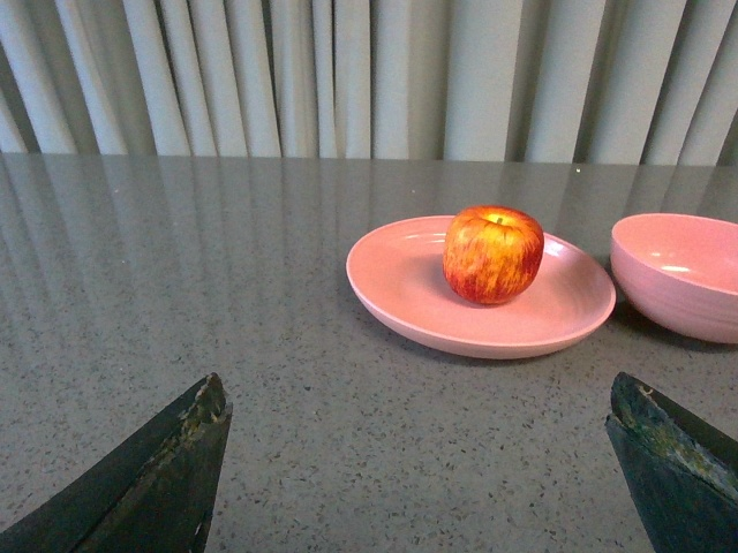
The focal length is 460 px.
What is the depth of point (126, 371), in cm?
27.8
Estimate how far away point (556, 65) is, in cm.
65.0
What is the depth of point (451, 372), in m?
0.280
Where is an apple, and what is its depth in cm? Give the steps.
Position in the image: (492, 248)
Edge pixels: (443, 247), (540, 263)
Apparent size = sqrt((540 - 443)^2 + (263 - 247)^2) = 98 px
True size: about 6.6 cm
Depth = focal length * true size / apparent size = 460 * 6.6 / 98 = 31.0 cm
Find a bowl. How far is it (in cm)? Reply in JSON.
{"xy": [675, 262], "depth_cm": 37.3}
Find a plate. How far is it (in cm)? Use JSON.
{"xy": [393, 265], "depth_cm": 38.1}
